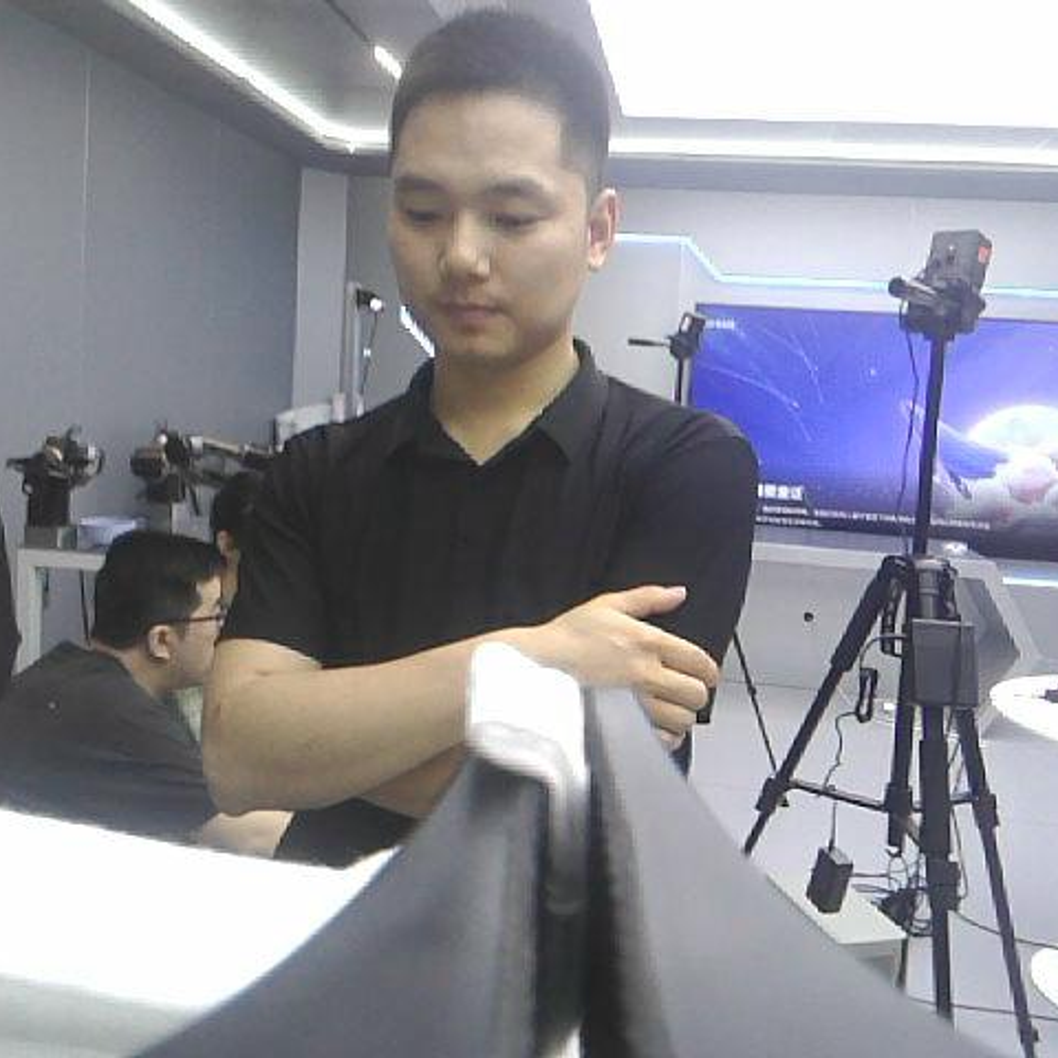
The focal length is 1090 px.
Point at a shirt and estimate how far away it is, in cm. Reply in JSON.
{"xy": [391, 549], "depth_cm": 77.9}
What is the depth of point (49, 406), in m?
2.631
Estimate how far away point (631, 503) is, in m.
0.760
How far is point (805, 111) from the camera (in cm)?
343.5
